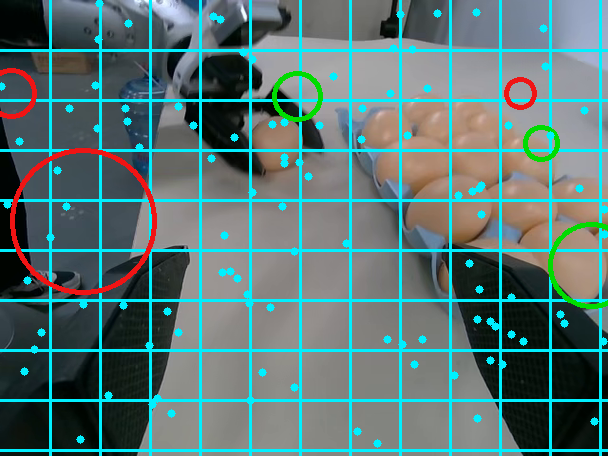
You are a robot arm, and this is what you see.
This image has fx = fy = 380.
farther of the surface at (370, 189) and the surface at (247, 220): the surface at (370, 189)
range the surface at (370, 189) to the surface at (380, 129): 0.048 meters
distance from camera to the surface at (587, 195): 0.221 meters
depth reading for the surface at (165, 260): 0.088 meters
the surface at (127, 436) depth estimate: 0.065 meters
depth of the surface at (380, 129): 0.277 meters
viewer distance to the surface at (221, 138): 0.277 meters
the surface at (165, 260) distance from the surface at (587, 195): 0.245 meters
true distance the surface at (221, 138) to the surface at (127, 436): 0.237 meters
